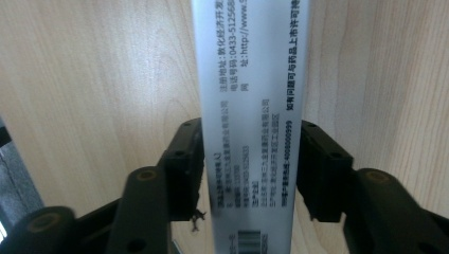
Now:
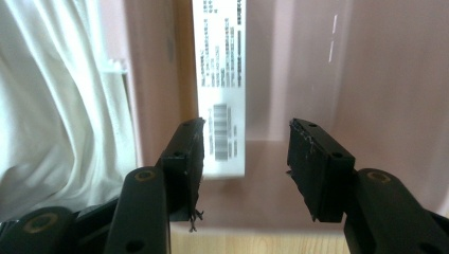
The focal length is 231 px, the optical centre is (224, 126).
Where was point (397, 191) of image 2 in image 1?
on the gripper
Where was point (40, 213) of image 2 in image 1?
on the gripper
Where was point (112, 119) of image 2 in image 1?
out of view
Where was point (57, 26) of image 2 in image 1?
out of view
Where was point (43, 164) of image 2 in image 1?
out of view
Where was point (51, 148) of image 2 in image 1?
out of view
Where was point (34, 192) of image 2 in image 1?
out of view
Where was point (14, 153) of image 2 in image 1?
out of view
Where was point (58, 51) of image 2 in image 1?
out of view
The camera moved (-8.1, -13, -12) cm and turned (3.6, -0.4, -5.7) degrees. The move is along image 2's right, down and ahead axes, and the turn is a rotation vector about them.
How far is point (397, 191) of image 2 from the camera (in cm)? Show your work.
In image 1: it moves with the camera, so can't triangulate
Depth ≈ 6.2 cm
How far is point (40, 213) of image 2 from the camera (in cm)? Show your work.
In image 1: it moves with the camera, so can't triangulate
Depth ≈ 5.5 cm
